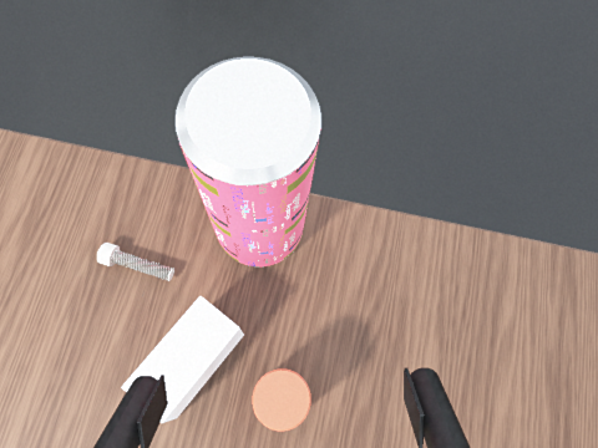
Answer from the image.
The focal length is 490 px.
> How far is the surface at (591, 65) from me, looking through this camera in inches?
Estimated at 47.0 inches.
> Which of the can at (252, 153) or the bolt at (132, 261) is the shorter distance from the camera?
The can is nearer the lens.
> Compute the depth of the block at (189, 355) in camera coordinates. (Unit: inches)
Maybe 9.5 inches.
